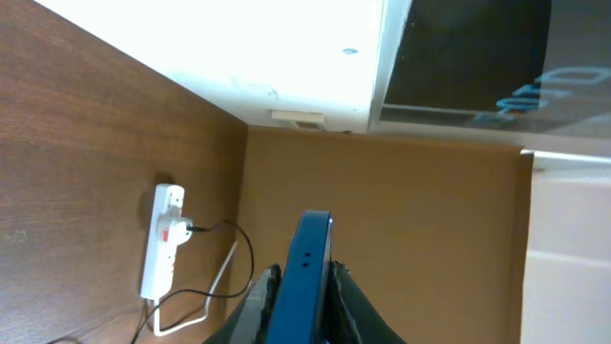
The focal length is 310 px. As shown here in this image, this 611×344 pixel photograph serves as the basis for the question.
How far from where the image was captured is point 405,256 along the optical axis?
33.24 inches

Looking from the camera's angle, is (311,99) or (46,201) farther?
(311,99)

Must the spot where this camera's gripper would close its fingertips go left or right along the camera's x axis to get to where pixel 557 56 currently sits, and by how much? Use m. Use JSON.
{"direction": "right", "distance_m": 0.338}

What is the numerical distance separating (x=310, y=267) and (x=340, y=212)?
2.699 ft

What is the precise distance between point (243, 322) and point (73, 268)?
1.543ft

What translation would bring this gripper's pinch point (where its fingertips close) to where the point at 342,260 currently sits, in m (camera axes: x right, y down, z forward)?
(0.103, 0.215, 0.786)

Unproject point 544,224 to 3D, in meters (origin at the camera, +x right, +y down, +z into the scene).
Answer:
(0.671, 0.144, 0.864)

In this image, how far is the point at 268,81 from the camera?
52.9cm

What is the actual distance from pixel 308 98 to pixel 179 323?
0.572 metres

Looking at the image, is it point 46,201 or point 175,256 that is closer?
point 46,201

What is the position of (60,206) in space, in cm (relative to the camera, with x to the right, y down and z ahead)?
(-30.8, 4.3, 38.4)

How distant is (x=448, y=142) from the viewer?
854mm

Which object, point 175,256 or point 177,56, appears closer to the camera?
point 177,56

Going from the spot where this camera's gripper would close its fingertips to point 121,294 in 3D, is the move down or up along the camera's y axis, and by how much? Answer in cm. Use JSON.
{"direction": "down", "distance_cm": 16.7}

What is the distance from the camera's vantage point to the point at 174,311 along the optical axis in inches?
26.19

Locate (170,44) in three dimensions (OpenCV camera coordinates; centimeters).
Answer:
(-18.4, -17.3, 41.6)

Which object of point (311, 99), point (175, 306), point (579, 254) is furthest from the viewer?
point (579, 254)

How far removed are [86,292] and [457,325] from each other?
827mm

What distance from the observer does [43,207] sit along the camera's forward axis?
0.363 m

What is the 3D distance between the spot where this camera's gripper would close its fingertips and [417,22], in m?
0.372

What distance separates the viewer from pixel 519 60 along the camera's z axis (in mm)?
429

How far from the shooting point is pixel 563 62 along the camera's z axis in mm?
422

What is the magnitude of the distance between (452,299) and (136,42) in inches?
35.00

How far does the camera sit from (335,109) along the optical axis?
2.191 ft

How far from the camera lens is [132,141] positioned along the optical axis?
19.42 inches

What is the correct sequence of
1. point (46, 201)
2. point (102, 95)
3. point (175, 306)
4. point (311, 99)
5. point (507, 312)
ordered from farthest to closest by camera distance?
point (507, 312) → point (175, 306) → point (311, 99) → point (102, 95) → point (46, 201)

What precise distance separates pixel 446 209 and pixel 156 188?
71.0cm
